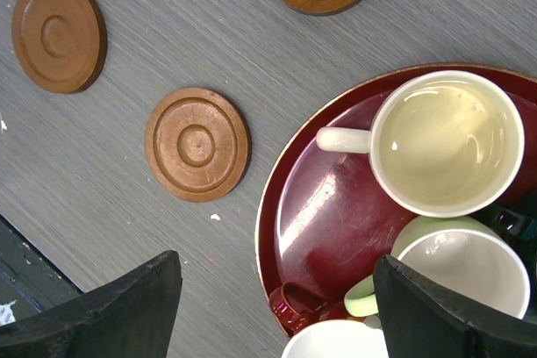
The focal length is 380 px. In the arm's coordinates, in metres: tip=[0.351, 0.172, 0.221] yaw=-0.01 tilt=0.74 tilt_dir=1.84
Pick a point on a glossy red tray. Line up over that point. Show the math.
Glossy red tray: pixel (331, 221)
Spot straight below the gripper: (334, 198)
Offset right in the picture: about -0.003 m
Offset up in the picture: about -0.021 m
Picture right, in the arm's axes = (cos(yaw), sin(yaw)) = (cos(-0.01), sin(-0.01)) = (1.000, -0.010)
Picture up, in the arm's axes = (-sin(yaw), cos(yaw)) = (0.010, 1.000)
Move = offset right * picture right + offset up * picture up = -0.003 * (1.000, -0.010) + (-0.021) * (0.010, 1.000) = (-0.003, -0.021) m
New position = tip + move = (0.351, 0.172) + (-0.003, -0.021) = (0.348, 0.151) m
Length of the move = sqrt((-0.003)^2 + (-0.021)^2) = 0.021 m
Already lined up (within 0.02 m)? 0.021 >= 0.02, so no
